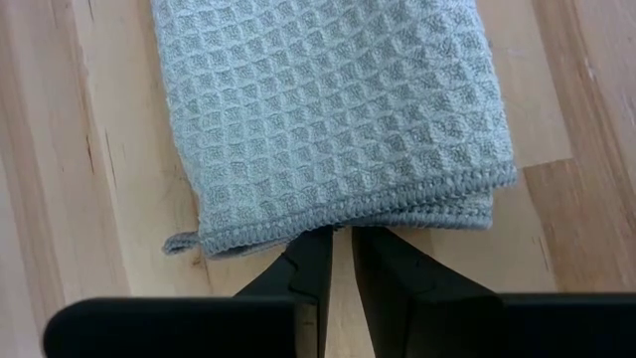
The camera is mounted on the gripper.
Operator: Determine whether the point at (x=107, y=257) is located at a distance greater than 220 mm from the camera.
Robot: No
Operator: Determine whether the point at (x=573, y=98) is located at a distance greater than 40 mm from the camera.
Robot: Yes
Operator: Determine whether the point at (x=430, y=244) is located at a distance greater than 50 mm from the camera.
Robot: Yes
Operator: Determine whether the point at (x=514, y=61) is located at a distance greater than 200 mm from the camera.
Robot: No
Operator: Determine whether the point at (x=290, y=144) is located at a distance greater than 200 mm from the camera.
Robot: No
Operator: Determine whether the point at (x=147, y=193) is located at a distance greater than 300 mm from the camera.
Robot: No
